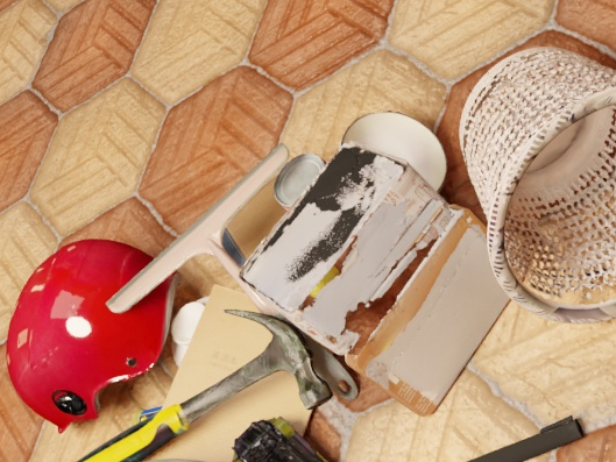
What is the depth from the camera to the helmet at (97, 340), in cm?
119.4
